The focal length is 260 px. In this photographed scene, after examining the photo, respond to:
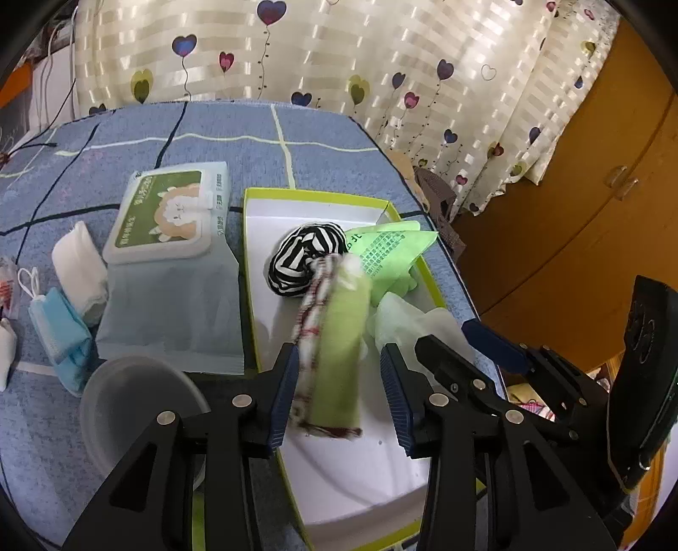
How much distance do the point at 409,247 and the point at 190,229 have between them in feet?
0.579

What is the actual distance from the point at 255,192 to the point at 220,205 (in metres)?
0.071

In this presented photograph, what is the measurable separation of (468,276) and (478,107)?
2.163ft

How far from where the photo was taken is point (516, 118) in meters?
0.527

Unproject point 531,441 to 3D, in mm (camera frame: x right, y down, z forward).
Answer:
(57, 46, 50)

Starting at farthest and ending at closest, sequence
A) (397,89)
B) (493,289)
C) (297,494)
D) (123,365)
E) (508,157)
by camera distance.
1. (493,289)
2. (508,157)
3. (397,89)
4. (297,494)
5. (123,365)

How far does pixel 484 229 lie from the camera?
2.863 ft

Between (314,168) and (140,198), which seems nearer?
(140,198)

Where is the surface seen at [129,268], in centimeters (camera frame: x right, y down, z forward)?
(-10.2, -0.8, 9.8)

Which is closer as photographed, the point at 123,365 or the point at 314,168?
the point at 123,365

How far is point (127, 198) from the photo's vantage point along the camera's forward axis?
0.125 metres

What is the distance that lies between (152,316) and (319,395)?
9.4 centimetres

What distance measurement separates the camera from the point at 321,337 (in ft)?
0.431

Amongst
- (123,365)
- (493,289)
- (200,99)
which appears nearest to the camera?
(123,365)

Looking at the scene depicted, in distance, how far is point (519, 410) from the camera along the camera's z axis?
0.065 meters

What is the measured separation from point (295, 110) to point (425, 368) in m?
0.488

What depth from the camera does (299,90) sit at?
17.43 inches

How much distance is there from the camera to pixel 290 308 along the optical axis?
194 mm

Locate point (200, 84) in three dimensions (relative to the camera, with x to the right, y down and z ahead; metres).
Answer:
(-0.263, -0.386, 0.338)

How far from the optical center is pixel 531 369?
0.131 m

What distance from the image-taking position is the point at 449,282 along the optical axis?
0.876 feet

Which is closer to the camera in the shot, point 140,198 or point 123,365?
point 123,365

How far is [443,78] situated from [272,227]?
682 mm
